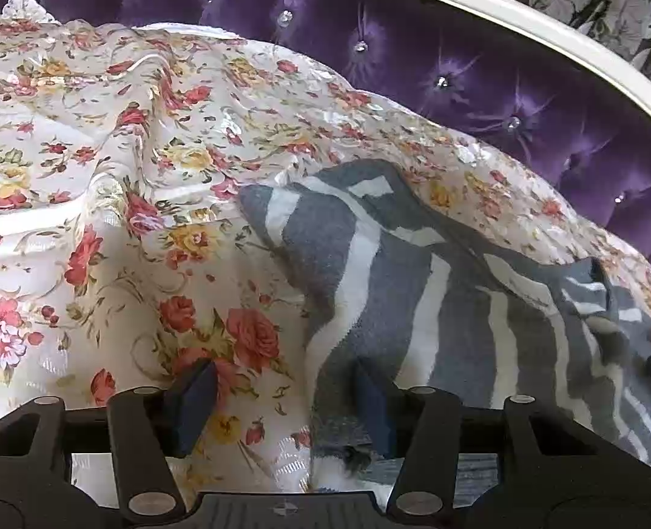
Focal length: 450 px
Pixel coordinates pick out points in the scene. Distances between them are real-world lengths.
The estimated distance from the point at (114,190) to the point at (141,70) is 159 millimeters.
The estimated distance from the point at (132,0) to the point at (537,28) is 478 millimeters.
The estimated distance from the point at (162,254) to the point at (339,268) is 76 millimeters.
The point at (537,28) is farther from the camera than the point at (339,268) by 248 millimeters.
Of the point at (132,0) and the point at (141,70), nearest the camera position is the point at (141,70).
Seen from the camera, the point at (162,254) lies at a depth of 183 millimeters.
Measured from the camera, the point at (114,190) is 179 millimeters away.
